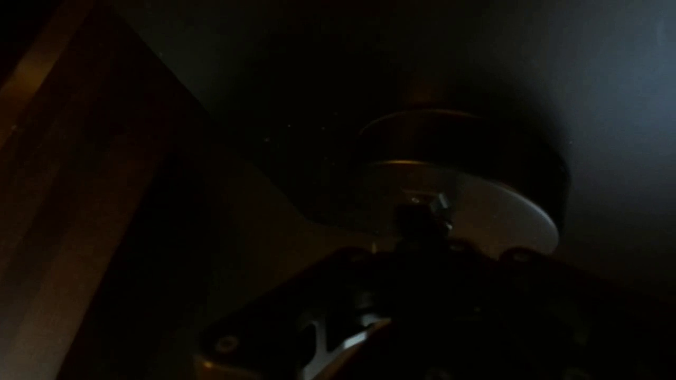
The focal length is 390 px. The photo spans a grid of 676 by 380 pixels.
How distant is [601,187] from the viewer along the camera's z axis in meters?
0.190

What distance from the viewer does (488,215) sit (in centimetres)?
17.9

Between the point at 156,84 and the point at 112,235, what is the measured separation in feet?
0.479

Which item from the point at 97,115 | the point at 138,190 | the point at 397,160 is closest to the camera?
the point at 397,160

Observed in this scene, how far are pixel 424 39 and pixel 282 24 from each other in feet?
0.201

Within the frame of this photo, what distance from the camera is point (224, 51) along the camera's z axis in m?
0.199

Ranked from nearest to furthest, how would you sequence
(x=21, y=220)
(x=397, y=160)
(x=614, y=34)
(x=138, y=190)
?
1. (x=614, y=34)
2. (x=397, y=160)
3. (x=21, y=220)
4. (x=138, y=190)

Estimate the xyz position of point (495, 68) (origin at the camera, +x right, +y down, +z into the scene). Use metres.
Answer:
(0.059, -0.047, 0.149)

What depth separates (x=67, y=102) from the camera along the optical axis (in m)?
0.306

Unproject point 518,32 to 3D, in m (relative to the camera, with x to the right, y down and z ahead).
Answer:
(0.061, -0.054, 0.132)

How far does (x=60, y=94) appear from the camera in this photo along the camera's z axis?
30.2cm

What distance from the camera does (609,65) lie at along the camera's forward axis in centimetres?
13.1

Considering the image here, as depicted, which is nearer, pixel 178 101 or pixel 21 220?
pixel 21 220

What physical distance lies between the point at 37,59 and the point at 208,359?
345mm

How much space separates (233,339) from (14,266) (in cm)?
30.2

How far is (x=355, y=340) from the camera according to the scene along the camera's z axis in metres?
0.116

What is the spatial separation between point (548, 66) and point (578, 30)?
0.017 m

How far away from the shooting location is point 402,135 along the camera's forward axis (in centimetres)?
18.1

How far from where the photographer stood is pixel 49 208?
30.6 cm

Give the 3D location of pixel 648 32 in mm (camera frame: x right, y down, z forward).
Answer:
(93, -48, 117)

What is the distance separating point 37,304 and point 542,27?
0.384m

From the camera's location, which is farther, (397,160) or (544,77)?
(397,160)

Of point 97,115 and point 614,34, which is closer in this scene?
point 614,34
